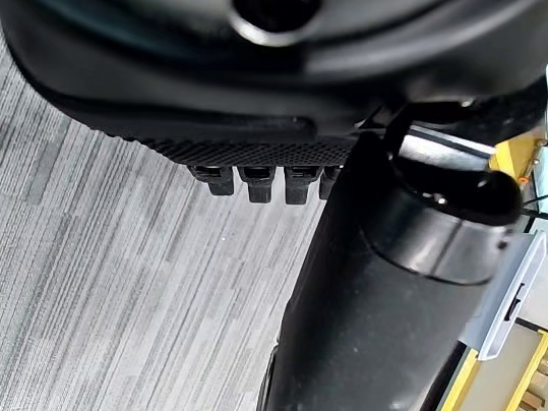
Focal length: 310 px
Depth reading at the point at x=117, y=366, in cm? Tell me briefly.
Estimated at 72.3 centimetres.

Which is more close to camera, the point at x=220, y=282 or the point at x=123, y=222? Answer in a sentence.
It looks like the point at x=123, y=222 is nearer.

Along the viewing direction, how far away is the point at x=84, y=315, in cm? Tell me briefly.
64.0 centimetres, roughly.

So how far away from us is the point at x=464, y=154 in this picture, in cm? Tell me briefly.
About 6.1 centimetres from the camera.

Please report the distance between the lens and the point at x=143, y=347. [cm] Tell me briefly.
Somewhere near 75.2 centimetres.

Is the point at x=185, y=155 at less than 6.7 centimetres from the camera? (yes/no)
No.

